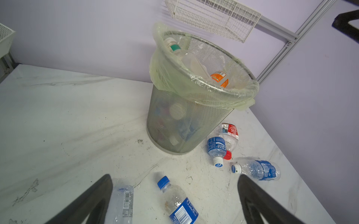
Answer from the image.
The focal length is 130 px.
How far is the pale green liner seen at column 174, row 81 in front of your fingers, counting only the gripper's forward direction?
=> approximately 17.8 cm
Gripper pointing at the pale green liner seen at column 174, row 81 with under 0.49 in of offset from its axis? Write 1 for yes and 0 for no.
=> 0
